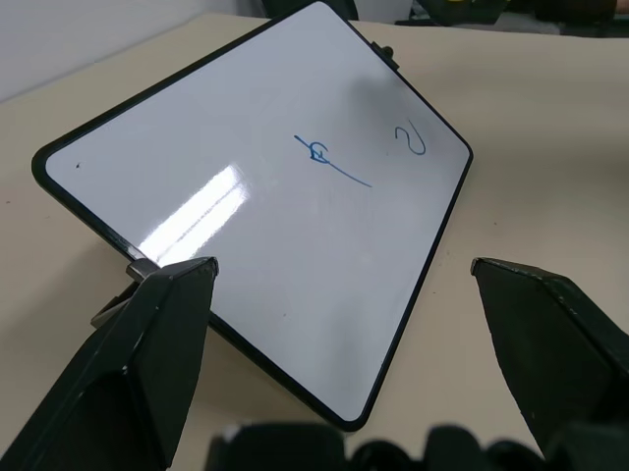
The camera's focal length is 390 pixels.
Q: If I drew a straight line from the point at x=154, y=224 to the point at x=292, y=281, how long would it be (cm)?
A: Approx. 7.5 cm.
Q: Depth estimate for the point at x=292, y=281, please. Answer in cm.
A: Approx. 20.8 cm.
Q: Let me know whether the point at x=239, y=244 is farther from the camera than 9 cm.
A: Yep.
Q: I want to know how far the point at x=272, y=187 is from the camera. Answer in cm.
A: Approx. 22.5 cm.
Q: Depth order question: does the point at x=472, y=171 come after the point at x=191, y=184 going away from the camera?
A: Yep.
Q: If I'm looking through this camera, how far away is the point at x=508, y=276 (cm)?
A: Approx. 8.7 cm.
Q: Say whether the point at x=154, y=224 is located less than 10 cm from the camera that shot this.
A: Nope.
